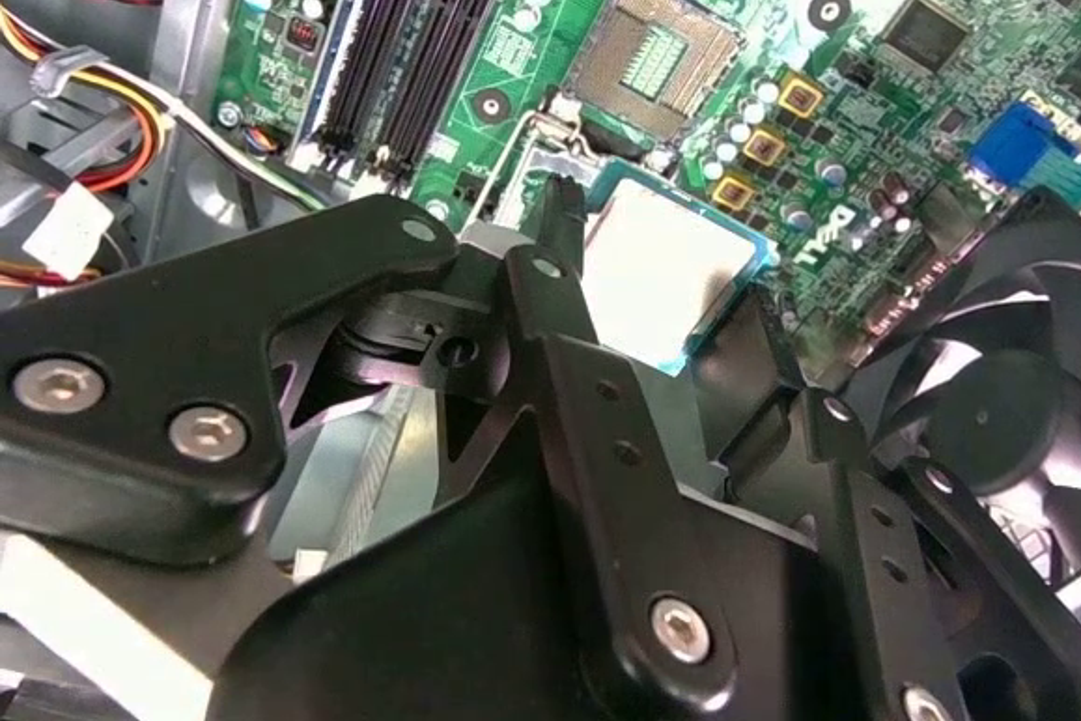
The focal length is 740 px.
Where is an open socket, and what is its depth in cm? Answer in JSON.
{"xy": [643, 51], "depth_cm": 22.2}
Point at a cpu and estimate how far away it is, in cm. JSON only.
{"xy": [659, 254], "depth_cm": 14.6}
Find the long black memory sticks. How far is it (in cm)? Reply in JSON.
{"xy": [419, 2], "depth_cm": 21.6}
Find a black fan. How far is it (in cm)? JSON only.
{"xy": [1048, 395], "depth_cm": 16.6}
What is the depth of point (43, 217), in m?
0.179
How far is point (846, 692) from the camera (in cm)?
7.0
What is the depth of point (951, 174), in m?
0.244
